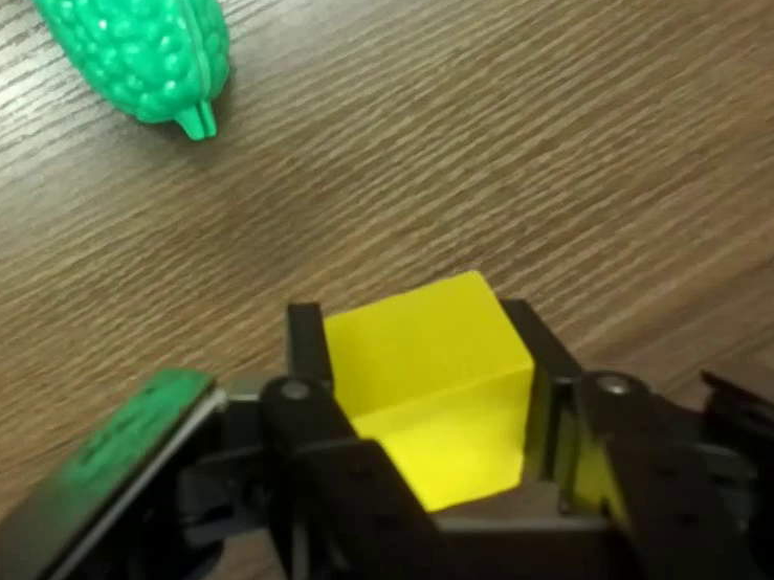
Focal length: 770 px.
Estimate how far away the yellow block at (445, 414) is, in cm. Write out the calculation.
Physical size ≈ 4.3 cm
Edge pixels: (406, 293), (473, 500)
Size in pixels = √((473 - 406)² + (500 - 293)²) = 218 px
Distance from the camera = focal length × physical size / size in pixels = 770 × 4.3 / 218 = 15.2 cm
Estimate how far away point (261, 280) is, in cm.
23.7
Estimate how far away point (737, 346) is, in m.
0.249
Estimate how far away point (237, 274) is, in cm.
23.6
